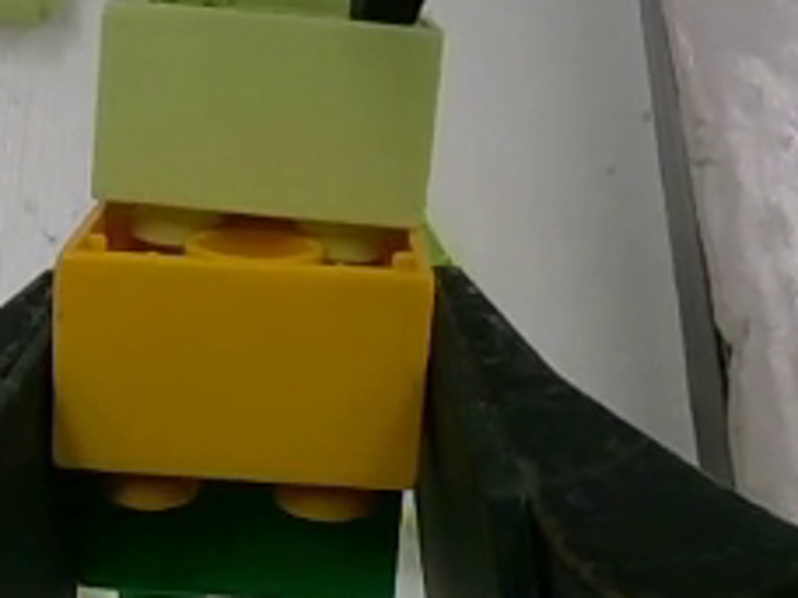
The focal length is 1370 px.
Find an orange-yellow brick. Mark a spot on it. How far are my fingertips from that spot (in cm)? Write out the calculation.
Where the fingertips would meet: pixel (243, 294), depth ≈ 14.9 cm
Orange-yellow brick: pixel (274, 372), depth ≈ 11.5 cm
Forward = object depth - fingertip depth = 11.5 - 14.9 = -3.4 cm
Right of the fingertips ≈ 0.4 cm
Down from the fingertips ≈ 0.3 cm
Straight-line distance = √(forward² + right² + down²) = √((-3.4)² + 0.4² + 0.3²) = 3.4 cm
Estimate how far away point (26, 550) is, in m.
0.11
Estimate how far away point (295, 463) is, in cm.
11.7
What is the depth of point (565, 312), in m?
0.38
